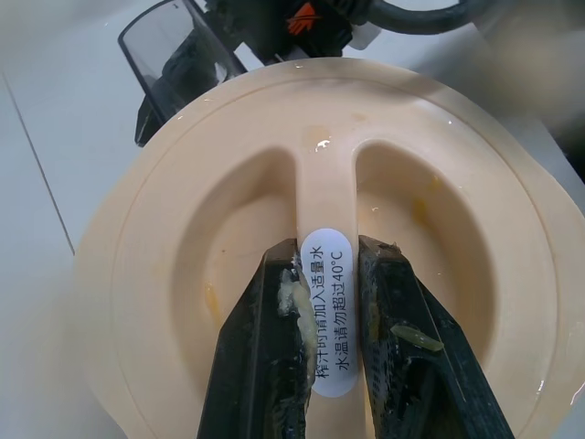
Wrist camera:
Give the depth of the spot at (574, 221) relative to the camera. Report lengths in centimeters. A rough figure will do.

10 centimeters

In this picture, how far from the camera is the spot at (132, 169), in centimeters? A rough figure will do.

11 centimeters

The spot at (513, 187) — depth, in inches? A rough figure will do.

4 inches

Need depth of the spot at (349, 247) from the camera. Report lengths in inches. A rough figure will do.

4 inches

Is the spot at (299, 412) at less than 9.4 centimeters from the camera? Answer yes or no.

yes

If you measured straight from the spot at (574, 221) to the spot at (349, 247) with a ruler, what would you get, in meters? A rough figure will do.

0.06 meters

